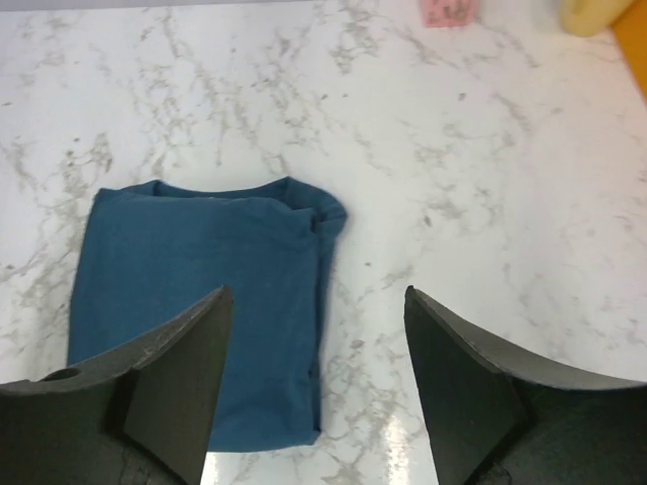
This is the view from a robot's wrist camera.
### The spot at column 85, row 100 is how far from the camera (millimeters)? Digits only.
510

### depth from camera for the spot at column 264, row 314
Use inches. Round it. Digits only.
15

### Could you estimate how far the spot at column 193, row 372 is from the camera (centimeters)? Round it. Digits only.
11

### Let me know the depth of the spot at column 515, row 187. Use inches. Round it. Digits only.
17

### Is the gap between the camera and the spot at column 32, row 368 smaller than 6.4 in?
no

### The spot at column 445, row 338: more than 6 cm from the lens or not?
yes

